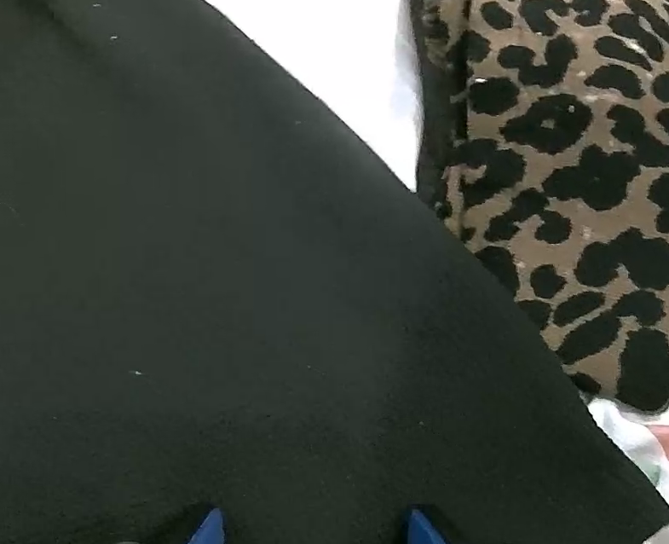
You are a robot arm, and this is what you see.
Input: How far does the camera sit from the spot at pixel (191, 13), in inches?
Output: 11.3 inches.
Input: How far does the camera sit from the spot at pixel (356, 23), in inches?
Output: 12.0 inches.
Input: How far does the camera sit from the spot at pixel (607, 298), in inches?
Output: 6.9 inches.
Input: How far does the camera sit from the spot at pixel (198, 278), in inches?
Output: 7.6 inches.
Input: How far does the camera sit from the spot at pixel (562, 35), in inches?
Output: 7.8 inches.
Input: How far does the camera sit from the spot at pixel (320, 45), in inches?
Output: 11.6 inches.
